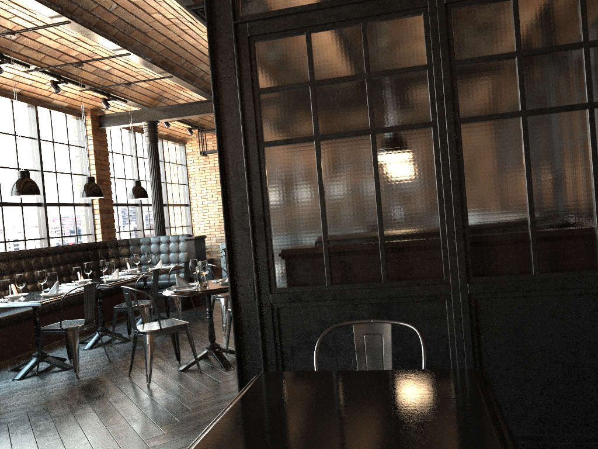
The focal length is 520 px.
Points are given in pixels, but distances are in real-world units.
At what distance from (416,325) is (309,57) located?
5.17ft

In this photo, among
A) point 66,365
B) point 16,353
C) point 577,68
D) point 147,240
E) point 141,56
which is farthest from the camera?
point 147,240

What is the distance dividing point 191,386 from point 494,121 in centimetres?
316

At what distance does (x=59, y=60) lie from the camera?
666 cm

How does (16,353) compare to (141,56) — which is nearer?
(16,353)

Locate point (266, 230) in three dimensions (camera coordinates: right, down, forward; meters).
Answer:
(-0.19, 0.03, 2.95)

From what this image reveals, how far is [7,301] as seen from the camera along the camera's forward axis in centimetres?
501

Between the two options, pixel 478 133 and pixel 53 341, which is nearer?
pixel 478 133

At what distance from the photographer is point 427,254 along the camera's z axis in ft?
9.11

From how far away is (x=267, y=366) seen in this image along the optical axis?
2.97m

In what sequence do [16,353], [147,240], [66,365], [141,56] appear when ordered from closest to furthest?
[66,365] < [16,353] < [141,56] < [147,240]

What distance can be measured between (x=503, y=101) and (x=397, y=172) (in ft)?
2.11

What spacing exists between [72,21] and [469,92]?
424 cm

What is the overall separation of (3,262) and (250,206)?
16.8 feet

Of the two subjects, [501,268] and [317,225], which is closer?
[501,268]

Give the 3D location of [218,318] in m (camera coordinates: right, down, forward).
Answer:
(-1.13, 1.33, 7.28)

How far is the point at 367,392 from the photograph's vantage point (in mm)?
1665

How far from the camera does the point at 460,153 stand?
8.88 ft

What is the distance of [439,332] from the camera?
2.77 m

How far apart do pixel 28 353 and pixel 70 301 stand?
3.31 ft

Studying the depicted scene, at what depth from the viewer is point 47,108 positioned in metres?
8.39

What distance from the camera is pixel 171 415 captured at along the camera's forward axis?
3.69m

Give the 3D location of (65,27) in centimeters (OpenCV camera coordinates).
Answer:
(-259, -217, 573)
